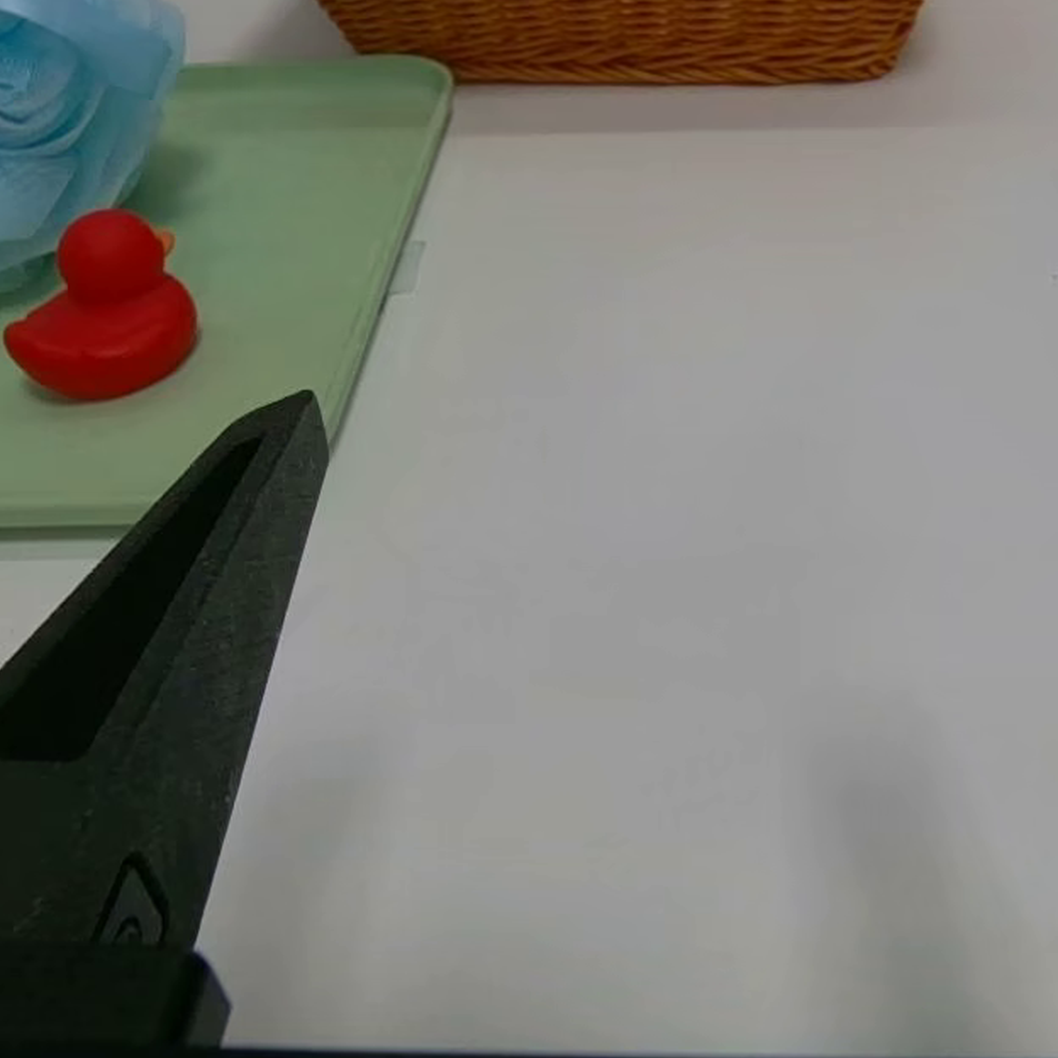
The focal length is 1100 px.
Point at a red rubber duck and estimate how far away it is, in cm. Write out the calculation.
Location: (99, 341)
Endpoints: (65, 393), (164, 233)
Apparent span = sqrt((164 - 65)**2 + (393 - 233)**2) = 188 px
Real span ~ 5.1 cm
Depth = focal length * real span / apparent span = 1100 * 5.1 / 188 = 29.8 cm
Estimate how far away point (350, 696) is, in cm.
22.9
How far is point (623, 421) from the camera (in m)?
0.291
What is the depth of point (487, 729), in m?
0.221
